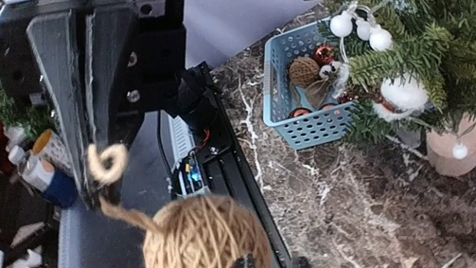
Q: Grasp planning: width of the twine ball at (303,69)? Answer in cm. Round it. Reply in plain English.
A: A grasp on the twine ball at (303,69) requires a jaw opening of about 5 centimetres.
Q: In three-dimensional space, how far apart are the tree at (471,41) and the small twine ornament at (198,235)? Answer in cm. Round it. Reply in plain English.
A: As the crow flies, the tree at (471,41) to the small twine ornament at (198,235) is 19 centimetres.
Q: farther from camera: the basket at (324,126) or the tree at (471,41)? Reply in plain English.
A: Given the basket at (324,126) and the tree at (471,41), the farther one from the lens is the basket.
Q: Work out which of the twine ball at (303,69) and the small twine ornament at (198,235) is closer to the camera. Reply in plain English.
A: Of the twine ball at (303,69) and the small twine ornament at (198,235), the one in front from the camera's view is the small twine ornament.
